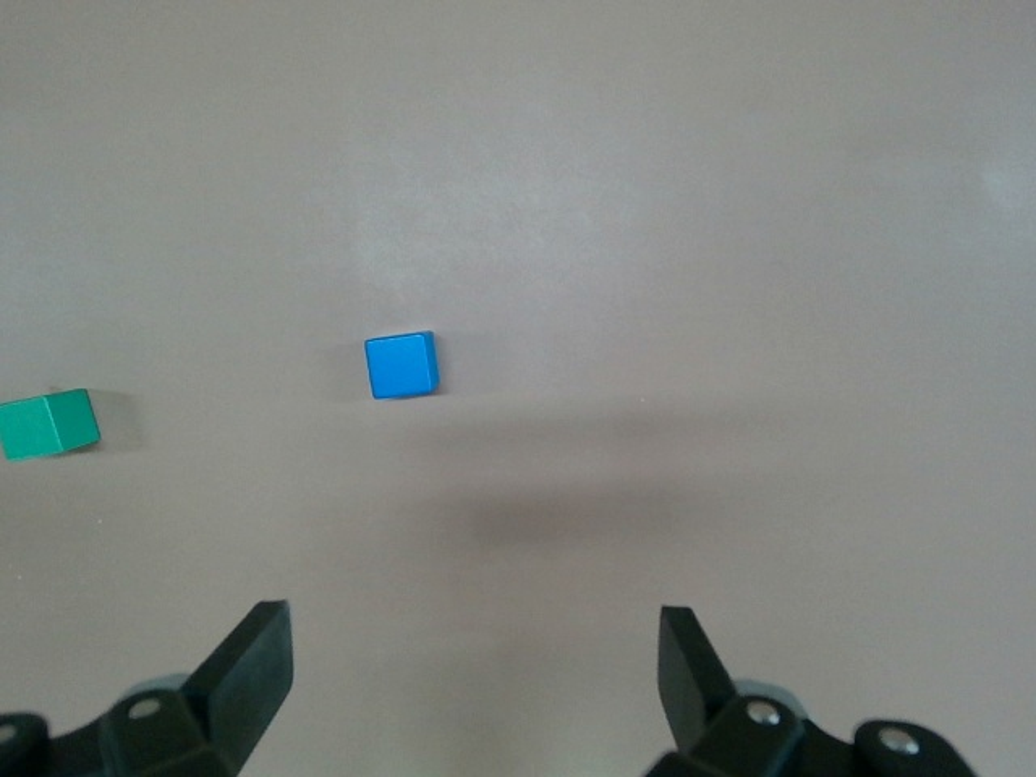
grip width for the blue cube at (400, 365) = 2.2 in
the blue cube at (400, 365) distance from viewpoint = 20.3 in
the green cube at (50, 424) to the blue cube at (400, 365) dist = 11.9 in
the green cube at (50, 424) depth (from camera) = 20.6 in
